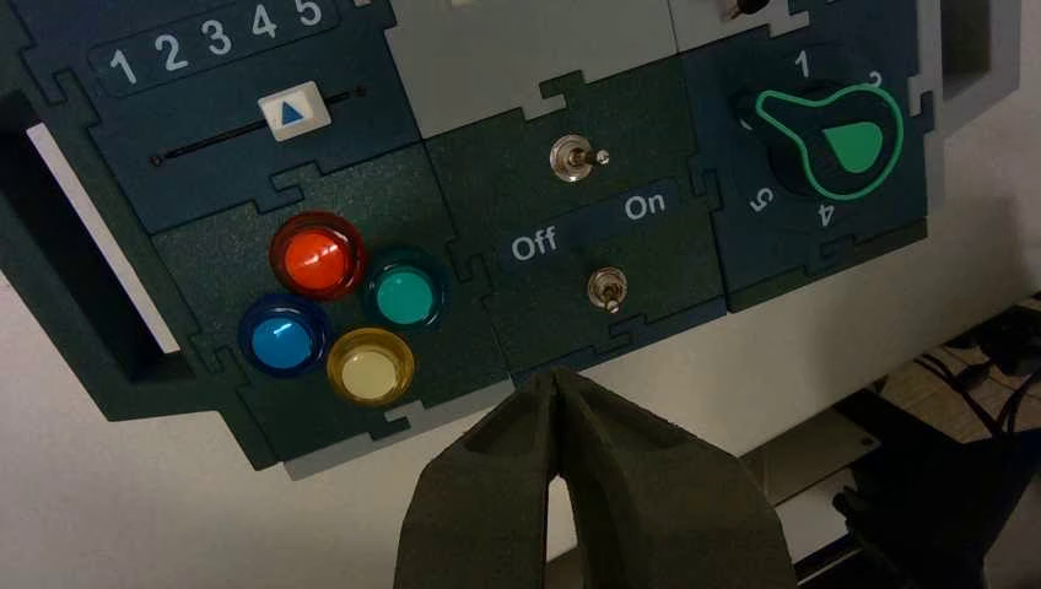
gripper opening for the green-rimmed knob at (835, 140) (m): 0.05
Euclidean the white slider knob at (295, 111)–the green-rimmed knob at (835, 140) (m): 0.19
